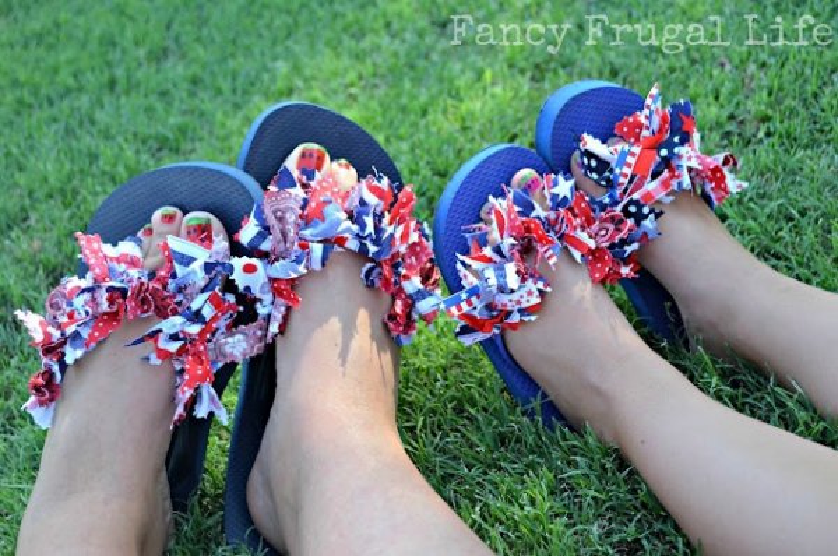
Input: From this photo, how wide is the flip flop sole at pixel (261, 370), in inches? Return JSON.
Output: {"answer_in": 3.7}
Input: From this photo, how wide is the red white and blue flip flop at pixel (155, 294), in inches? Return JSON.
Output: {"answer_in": 4.7}
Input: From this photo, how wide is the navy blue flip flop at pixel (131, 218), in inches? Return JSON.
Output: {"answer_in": 3.6}
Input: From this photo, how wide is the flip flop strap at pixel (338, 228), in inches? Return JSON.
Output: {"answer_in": 4.3}
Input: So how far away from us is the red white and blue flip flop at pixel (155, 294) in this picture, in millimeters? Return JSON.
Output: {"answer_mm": 703}
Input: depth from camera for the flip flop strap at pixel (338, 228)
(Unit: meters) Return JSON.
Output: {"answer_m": 0.702}
